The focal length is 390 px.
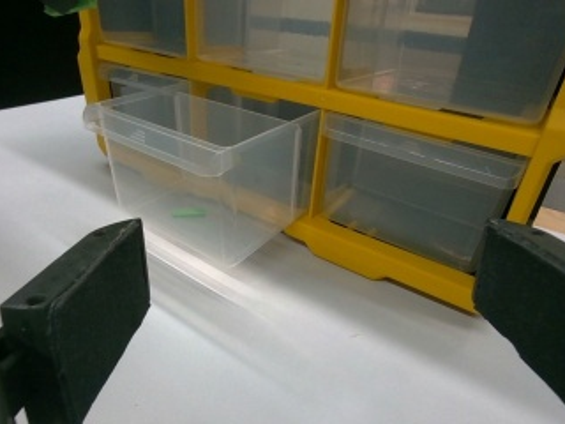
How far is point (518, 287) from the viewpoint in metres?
0.081

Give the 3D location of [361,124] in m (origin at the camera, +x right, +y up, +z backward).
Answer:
(0.048, 0.053, -0.235)

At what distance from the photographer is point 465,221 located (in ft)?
0.758

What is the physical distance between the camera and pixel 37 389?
6.3 cm

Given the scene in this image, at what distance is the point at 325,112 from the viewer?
0.808 feet

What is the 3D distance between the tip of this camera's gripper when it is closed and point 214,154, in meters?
0.092

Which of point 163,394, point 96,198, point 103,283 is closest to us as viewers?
point 103,283

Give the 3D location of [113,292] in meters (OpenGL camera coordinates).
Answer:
(-0.035, -0.017, -0.080)

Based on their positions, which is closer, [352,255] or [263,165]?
[263,165]

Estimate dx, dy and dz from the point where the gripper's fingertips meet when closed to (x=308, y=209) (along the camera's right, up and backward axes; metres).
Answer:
(0.012, 0.008, -0.177)

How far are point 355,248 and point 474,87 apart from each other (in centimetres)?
12.1

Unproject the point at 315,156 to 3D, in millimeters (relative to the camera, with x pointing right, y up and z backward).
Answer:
(23, 39, -267)

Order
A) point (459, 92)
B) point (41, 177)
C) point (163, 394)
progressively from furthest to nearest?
point (41, 177), point (459, 92), point (163, 394)

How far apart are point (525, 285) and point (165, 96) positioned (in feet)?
0.881

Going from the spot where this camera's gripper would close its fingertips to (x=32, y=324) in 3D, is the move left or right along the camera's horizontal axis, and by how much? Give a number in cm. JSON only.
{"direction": "left", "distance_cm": 4.8}

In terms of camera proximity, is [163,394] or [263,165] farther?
[263,165]

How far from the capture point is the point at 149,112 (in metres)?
0.278

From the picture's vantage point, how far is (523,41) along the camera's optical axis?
0.597 feet

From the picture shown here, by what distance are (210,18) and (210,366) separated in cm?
23.5

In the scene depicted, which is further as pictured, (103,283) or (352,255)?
(352,255)

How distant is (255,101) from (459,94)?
0.141 meters

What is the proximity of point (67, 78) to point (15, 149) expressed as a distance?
0.607 meters

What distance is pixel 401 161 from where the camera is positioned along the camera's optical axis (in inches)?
9.41

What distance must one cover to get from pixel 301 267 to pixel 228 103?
0.139m

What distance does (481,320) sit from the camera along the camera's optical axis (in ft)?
0.787

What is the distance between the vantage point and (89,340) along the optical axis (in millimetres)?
71

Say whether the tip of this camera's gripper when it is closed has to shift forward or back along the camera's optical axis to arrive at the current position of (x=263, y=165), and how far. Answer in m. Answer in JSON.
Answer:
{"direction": "forward", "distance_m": 0.110}
